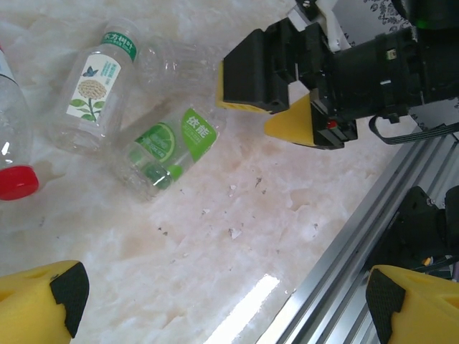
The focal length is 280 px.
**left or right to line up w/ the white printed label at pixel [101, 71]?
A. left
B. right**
A. left

